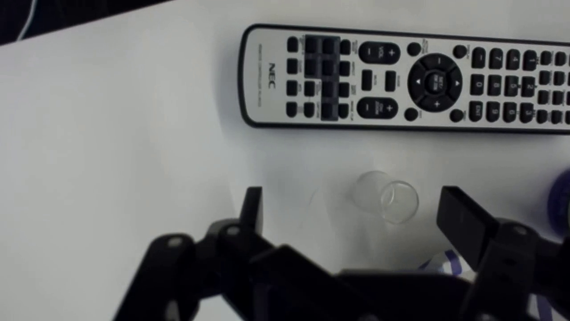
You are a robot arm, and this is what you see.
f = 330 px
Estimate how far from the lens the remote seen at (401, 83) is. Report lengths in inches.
6.9 inches, roughly.

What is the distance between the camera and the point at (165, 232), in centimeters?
Looks like 18.3 centimeters.

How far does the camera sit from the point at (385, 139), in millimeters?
195 millimeters.

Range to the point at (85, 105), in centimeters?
Estimated at 17.4 centimeters.

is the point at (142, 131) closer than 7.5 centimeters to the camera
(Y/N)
N

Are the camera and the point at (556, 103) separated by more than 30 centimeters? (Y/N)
N

